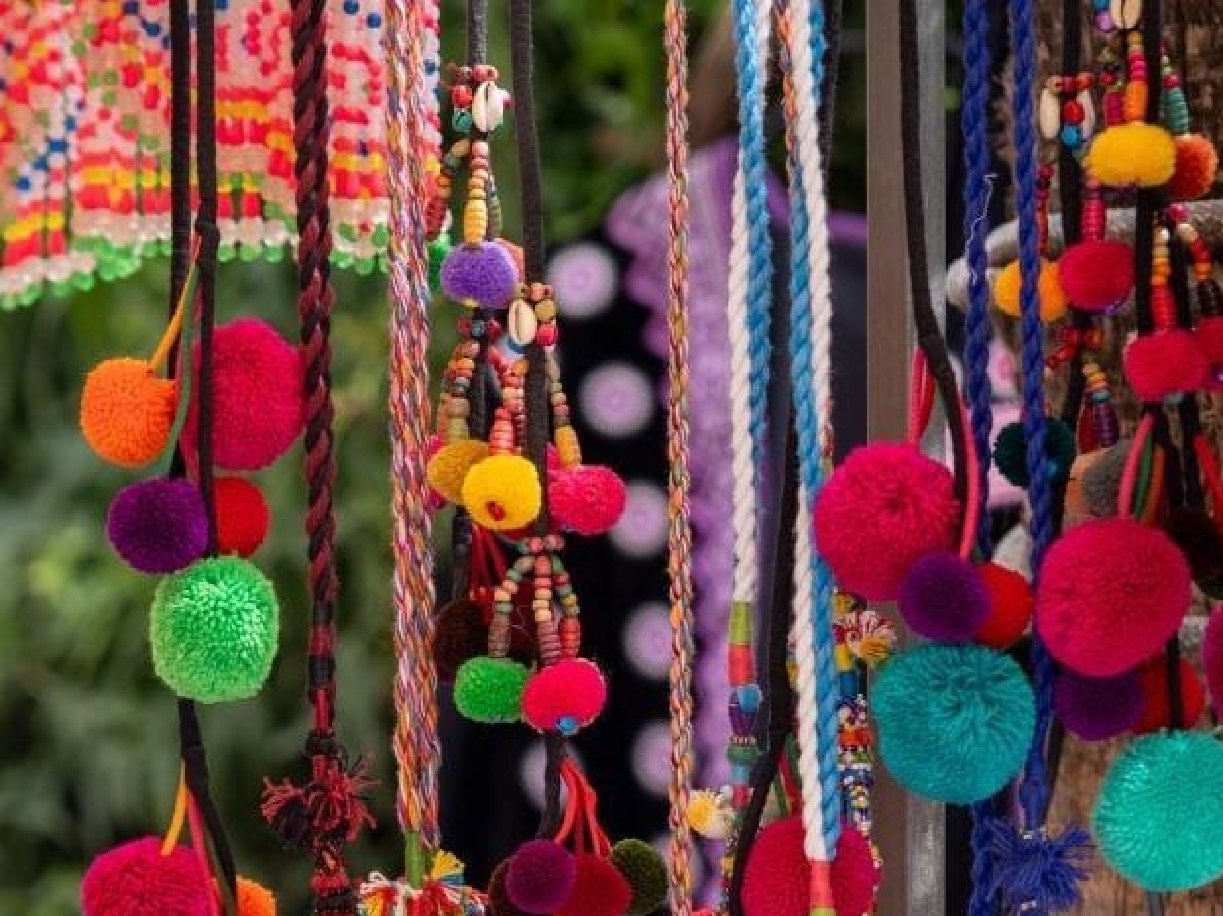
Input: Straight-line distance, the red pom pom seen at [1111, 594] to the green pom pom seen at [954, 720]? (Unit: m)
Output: Roughly 0.055 m.
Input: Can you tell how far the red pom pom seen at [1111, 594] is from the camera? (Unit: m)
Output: Roughly 1.098 m.
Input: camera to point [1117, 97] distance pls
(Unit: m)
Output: Roughly 1.151 m.
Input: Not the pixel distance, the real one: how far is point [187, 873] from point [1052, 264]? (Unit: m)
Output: Roughly 0.312 m.
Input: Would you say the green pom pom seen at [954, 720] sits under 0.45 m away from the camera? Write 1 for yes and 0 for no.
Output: 0
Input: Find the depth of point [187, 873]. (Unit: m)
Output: Roughly 1.153 m.
